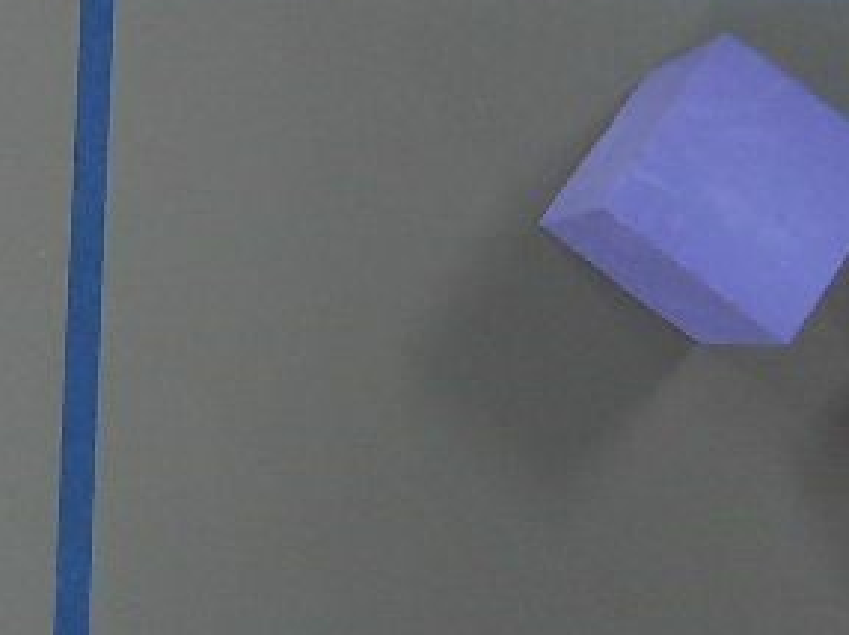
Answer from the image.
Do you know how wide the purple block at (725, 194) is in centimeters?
Somewhere near 7.1cm.
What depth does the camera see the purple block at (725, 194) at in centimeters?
I'd estimate 36.0cm.
